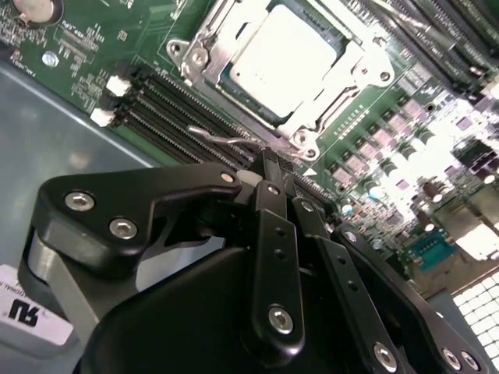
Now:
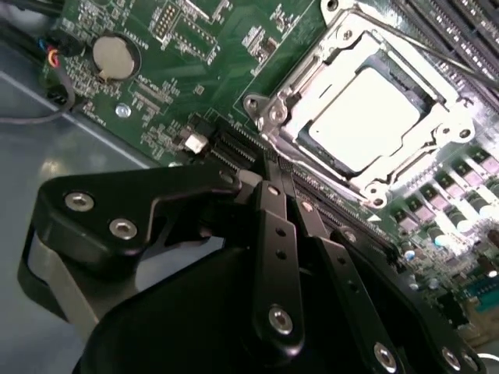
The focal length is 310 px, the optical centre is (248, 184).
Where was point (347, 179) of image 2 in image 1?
[274, 127]
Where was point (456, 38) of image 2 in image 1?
out of view
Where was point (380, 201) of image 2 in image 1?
[313, 152]
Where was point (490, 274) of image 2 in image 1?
[426, 228]
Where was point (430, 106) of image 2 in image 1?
[346, 45]
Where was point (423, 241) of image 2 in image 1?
[362, 197]
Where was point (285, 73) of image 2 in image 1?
[202, 15]
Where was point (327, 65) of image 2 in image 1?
[239, 3]
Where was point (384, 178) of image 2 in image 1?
[313, 126]
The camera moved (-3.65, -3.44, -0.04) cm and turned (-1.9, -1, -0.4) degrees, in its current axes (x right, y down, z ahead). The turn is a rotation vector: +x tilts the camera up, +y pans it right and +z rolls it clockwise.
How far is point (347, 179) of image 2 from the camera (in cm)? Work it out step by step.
In image 1: (274, 127)
Lens distortion: small
Without the rotation = (274, 127) rotated by (1.9, 1, 0.4) degrees = (280, 116)
Shift in x = 280 - 347 = -67 px
Pixels from centre = 280 - 248 = 32 px
Depth = (focal length · move right - pixels from centre · move ahead) / shift = (310 · (-3.65) - 32 · (-0.04)) / (-67) = (-1131.5 - (-1.28)) / (-67) = -1130.22 / (-67) = 16.9 cm
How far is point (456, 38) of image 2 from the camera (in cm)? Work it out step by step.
In image 1: out of view, so can't triangulate
Depth ≈ 13.3 cm
